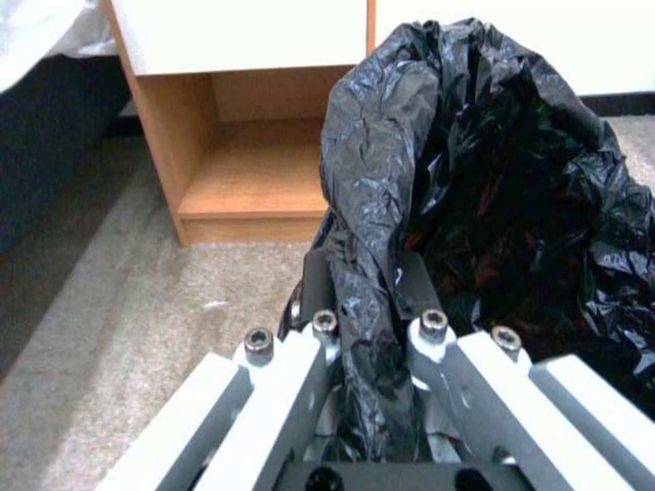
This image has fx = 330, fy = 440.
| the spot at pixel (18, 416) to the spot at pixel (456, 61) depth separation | 35.3 cm. |
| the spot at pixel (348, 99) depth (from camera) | 14.4 cm. |
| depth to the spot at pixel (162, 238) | 72.5 cm. |
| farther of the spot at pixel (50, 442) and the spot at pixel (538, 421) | The spot at pixel (50, 442). |
